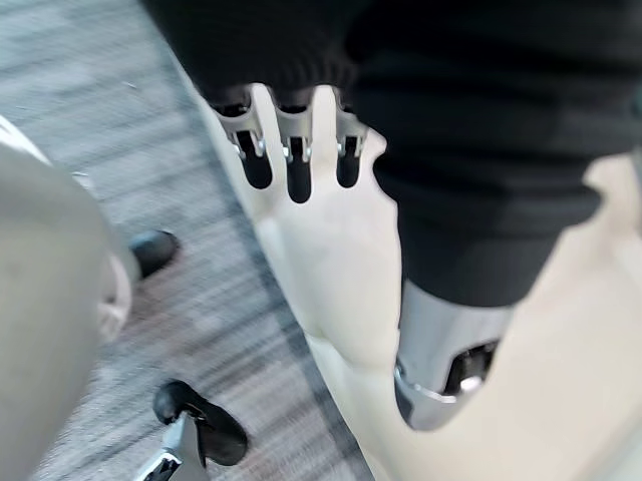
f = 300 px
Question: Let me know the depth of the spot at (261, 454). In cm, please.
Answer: 56 cm

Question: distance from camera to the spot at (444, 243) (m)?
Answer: 0.06 m

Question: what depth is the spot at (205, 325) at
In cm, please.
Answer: 57 cm

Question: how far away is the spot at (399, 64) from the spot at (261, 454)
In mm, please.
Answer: 676 mm

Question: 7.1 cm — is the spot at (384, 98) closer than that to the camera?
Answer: yes

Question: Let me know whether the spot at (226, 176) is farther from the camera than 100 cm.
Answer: no

